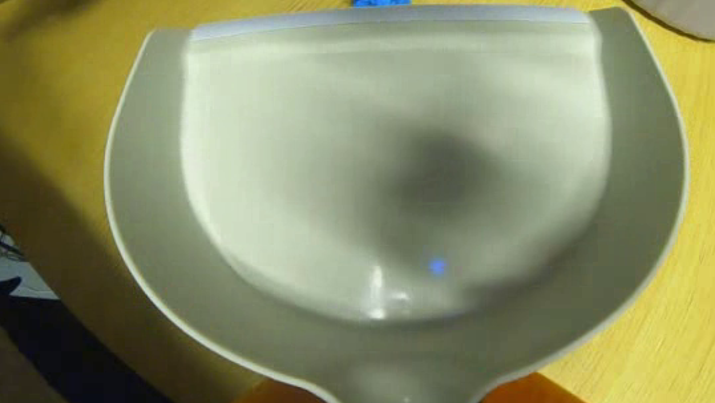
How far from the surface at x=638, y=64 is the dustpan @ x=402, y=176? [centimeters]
Close to 11.1cm.
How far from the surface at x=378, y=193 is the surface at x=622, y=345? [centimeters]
Close to 17.2cm.
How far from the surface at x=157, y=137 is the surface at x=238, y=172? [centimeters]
Close to 3.9cm.
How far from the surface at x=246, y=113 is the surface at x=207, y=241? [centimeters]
Close to 6.4cm.
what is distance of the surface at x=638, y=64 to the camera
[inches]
5.3in, roughly.
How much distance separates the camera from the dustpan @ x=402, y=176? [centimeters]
About 16.7cm.
